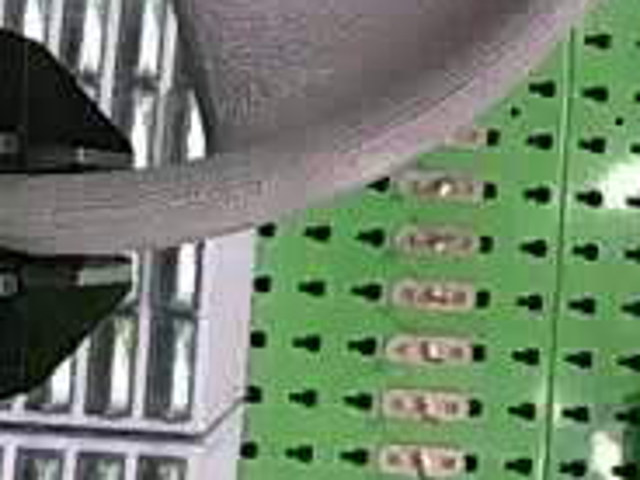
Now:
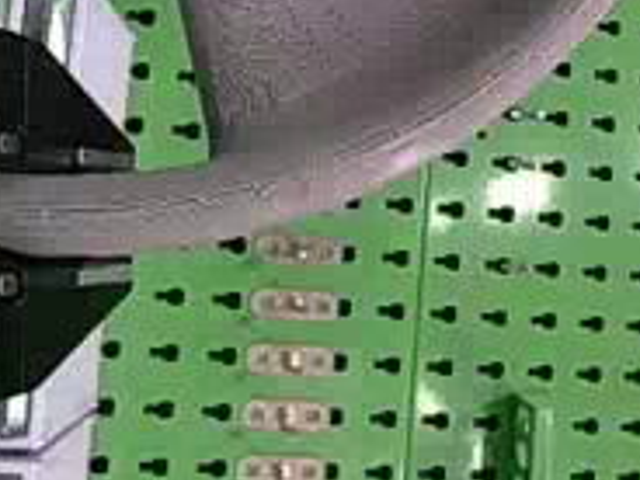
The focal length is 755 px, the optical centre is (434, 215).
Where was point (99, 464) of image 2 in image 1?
[249, 449]
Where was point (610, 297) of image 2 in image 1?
out of view
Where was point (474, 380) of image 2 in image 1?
[615, 373]
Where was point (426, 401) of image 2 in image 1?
[565, 394]
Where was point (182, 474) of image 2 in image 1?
[325, 461]
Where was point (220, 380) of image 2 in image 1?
[360, 370]
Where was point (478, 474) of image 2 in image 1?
[619, 469]
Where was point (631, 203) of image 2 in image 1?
out of view
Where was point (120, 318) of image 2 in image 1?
[265, 309]
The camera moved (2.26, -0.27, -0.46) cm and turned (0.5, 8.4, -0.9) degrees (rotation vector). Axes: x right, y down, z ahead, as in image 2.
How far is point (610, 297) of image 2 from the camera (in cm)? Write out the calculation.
Same point in image 1: out of view, so can't triangulate
Depth by eye: about 73.5 cm
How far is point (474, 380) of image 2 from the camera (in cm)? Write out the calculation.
Same point in image 1: (615, 373)
Lens distortion: small
Without the rotation = (615, 373) rotated by (-0.5, -8.4, 0.9) degrees = (499, 378)
Disparity in x = 499 - 474 = 25 px
Pixels from centre = 499 - 434 = 65 px
Depth = (focal length * move right - pixels from centre * move ahead) / disparity = (755 * 2.26 - 65 * (-0.46)) / 25 = (1706.3 - (-29.9)) / 25 = 1736.2 / 25 = 69.4 cm
